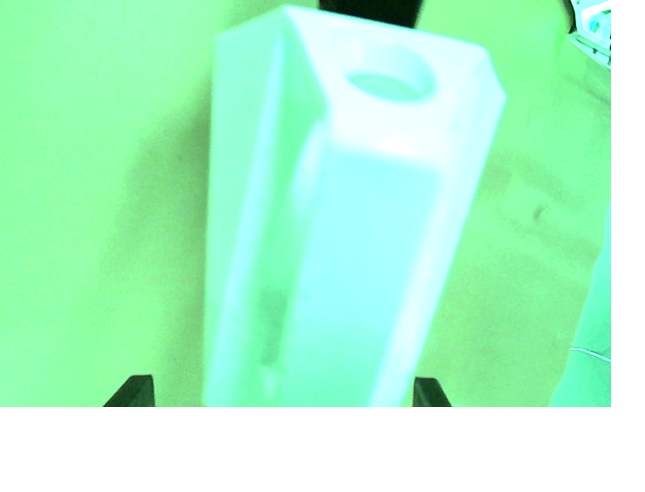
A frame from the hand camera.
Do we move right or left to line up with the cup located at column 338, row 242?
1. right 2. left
1
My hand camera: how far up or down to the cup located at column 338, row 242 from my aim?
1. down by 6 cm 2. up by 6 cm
2
